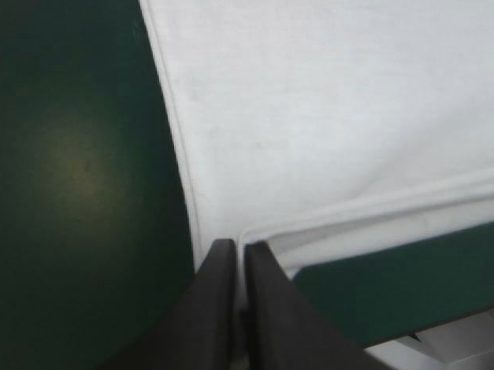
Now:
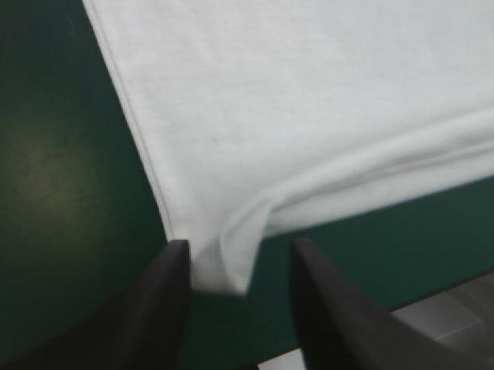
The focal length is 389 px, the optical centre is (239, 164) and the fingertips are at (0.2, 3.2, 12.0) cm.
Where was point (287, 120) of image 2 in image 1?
[337, 132]
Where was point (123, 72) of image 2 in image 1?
[171, 72]
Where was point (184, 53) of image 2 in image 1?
[235, 58]
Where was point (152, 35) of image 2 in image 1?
[204, 38]
